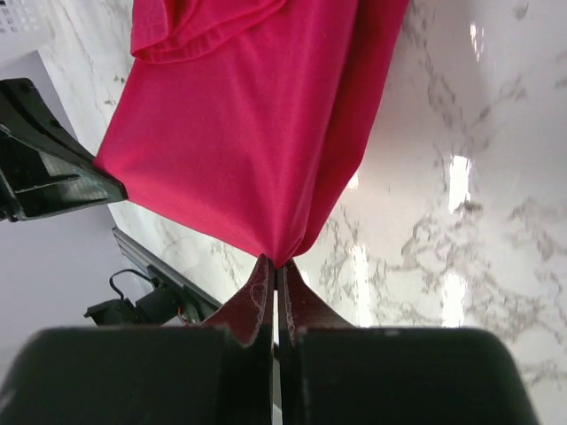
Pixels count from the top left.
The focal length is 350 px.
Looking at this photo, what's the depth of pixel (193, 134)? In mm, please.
~203 mm.
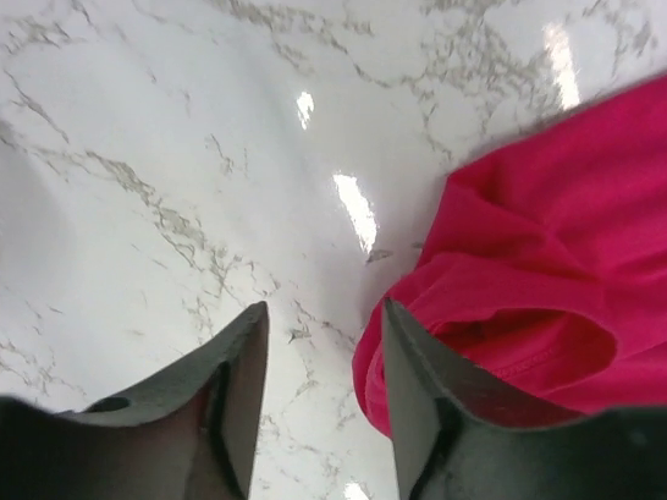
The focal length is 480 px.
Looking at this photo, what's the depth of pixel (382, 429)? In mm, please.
~216 mm.
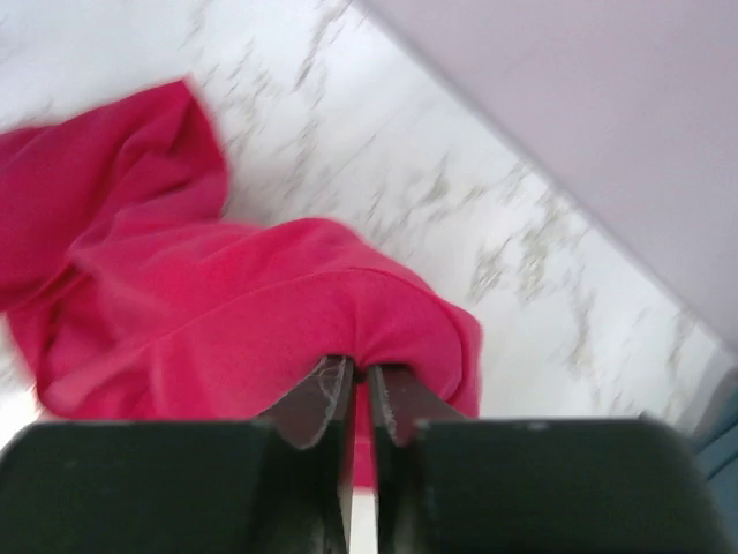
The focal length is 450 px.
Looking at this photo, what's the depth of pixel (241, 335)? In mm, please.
~137 mm.
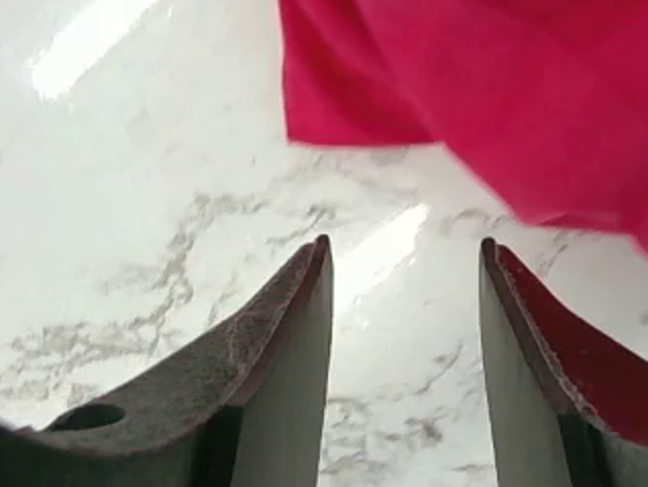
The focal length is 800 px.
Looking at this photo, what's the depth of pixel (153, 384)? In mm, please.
~91 mm.
